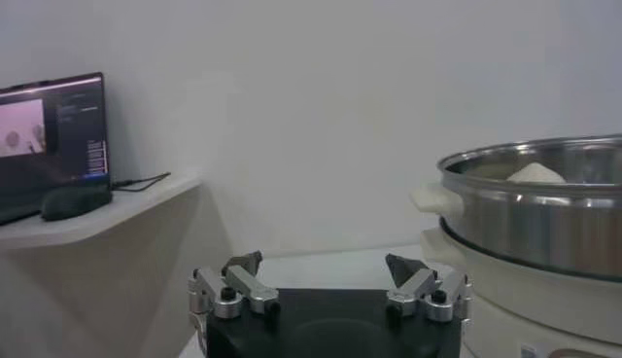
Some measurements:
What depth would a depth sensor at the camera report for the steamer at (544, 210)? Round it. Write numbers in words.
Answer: Twenty-five centimetres
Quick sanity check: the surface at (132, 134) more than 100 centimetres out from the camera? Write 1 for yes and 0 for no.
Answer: 0
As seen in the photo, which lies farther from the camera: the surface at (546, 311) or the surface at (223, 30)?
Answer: The surface at (223, 30)
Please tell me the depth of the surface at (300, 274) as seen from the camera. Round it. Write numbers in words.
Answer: Sixty-four centimetres
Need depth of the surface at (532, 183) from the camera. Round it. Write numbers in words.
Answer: Twenty-six centimetres
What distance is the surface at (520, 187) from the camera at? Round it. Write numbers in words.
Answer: Twenty-six centimetres
